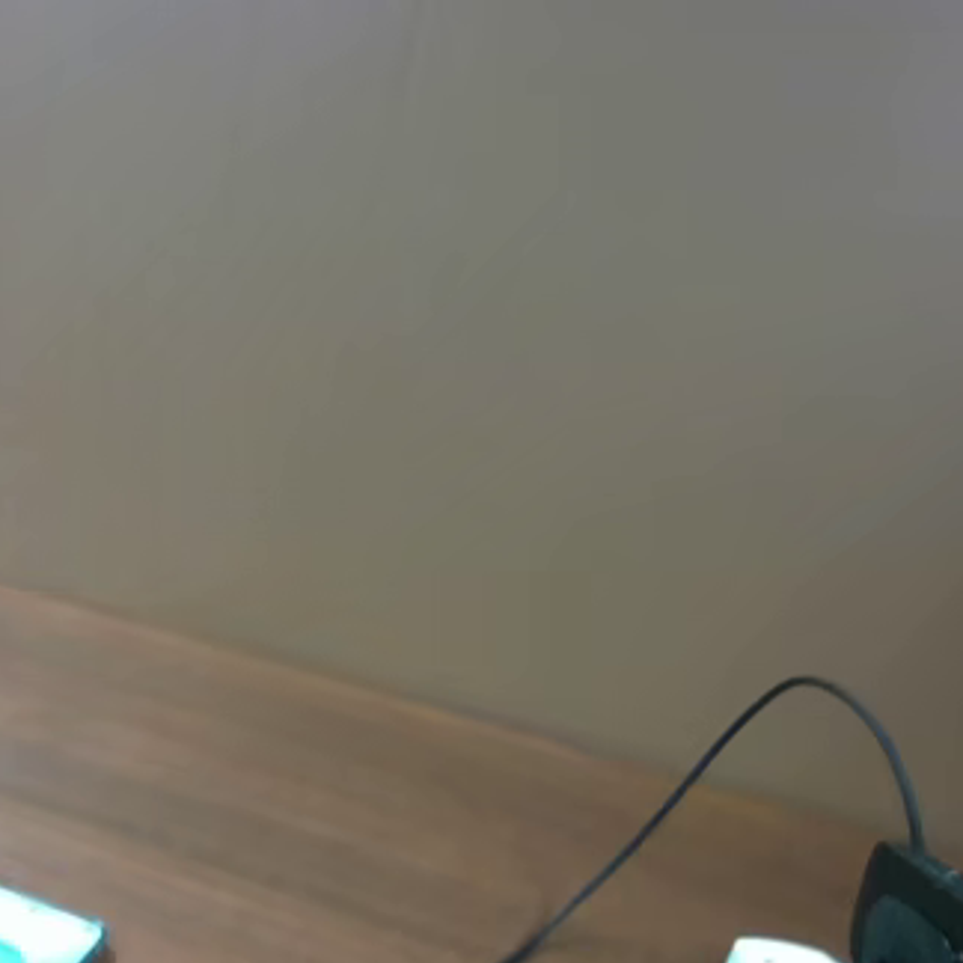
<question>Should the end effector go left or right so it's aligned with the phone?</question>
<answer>Left.</answer>
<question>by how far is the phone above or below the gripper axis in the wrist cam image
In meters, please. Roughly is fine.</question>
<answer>Down by 0.24 metres.</answer>
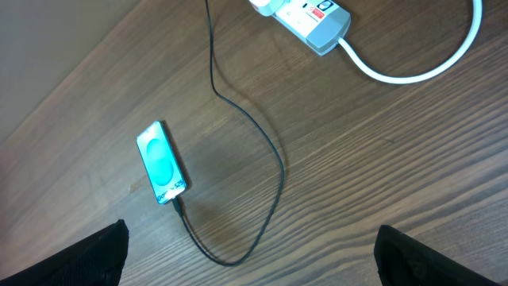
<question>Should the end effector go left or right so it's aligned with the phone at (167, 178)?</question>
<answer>Left.</answer>
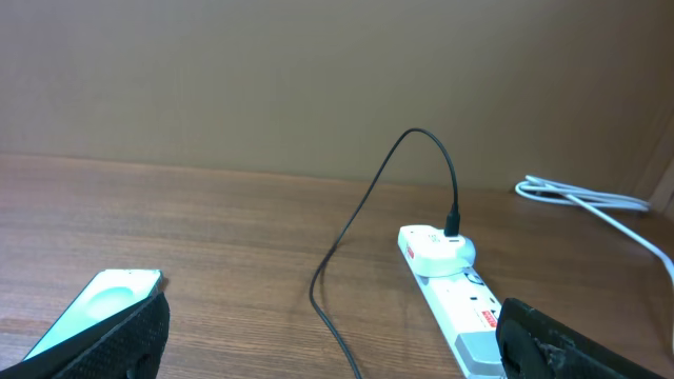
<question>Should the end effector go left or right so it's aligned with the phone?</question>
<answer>Left.</answer>
